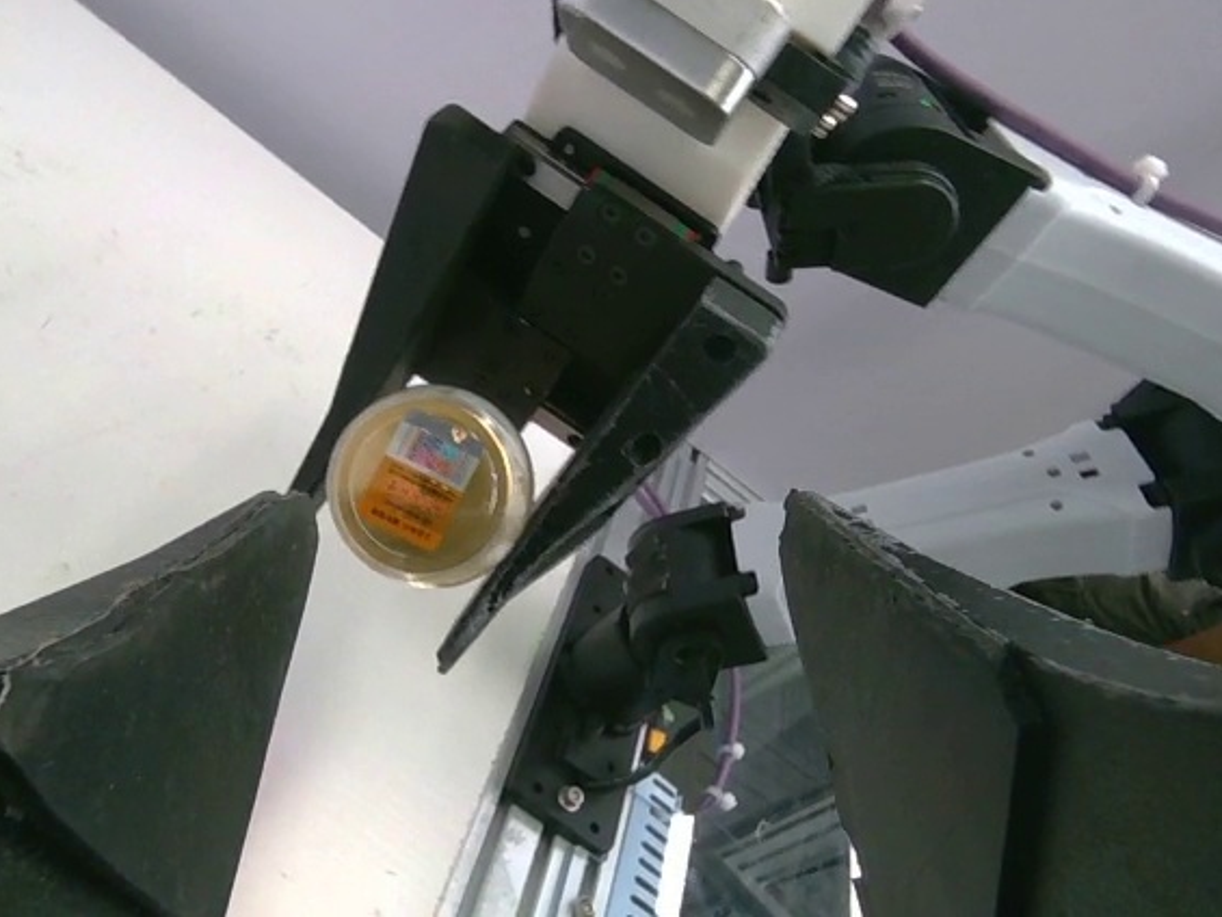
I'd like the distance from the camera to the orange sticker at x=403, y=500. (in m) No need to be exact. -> Around 0.18 m.
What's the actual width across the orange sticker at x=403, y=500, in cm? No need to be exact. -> 2 cm
